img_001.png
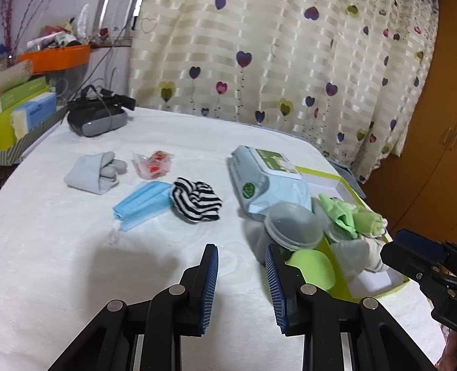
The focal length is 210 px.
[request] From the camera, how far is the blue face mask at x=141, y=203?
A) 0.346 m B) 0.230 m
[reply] B
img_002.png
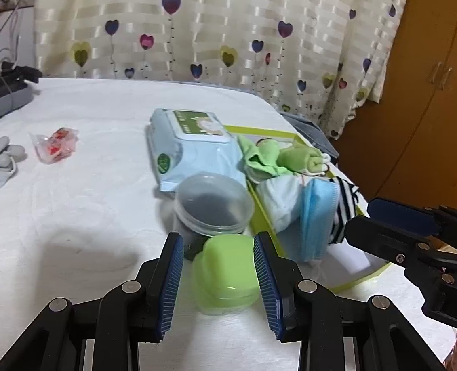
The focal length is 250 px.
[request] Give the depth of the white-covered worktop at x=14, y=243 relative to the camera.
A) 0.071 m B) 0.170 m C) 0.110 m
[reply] B
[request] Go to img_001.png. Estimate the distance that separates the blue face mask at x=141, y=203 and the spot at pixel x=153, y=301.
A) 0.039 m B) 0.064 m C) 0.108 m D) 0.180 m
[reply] D
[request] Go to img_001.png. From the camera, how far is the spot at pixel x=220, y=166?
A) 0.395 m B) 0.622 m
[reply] A
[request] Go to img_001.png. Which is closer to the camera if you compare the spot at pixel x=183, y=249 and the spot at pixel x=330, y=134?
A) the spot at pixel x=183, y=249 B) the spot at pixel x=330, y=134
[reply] A
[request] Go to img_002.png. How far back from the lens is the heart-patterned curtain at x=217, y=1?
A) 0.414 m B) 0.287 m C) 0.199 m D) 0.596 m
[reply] D
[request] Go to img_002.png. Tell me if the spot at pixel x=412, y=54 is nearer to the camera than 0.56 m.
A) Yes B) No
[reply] B
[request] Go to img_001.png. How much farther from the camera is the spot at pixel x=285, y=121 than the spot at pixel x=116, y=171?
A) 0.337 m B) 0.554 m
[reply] B
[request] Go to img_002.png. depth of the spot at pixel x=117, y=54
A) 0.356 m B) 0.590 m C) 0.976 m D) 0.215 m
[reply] B
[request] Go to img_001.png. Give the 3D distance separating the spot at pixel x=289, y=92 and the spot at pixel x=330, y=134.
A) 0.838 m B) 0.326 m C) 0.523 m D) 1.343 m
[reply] B
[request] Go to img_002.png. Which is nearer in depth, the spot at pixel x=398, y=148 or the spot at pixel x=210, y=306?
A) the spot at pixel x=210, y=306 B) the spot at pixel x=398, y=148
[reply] A
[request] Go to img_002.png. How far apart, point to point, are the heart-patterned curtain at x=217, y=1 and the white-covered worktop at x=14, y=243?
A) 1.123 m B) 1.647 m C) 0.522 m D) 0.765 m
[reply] D
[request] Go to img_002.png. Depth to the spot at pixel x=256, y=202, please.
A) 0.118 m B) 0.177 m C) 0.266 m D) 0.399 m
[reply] C
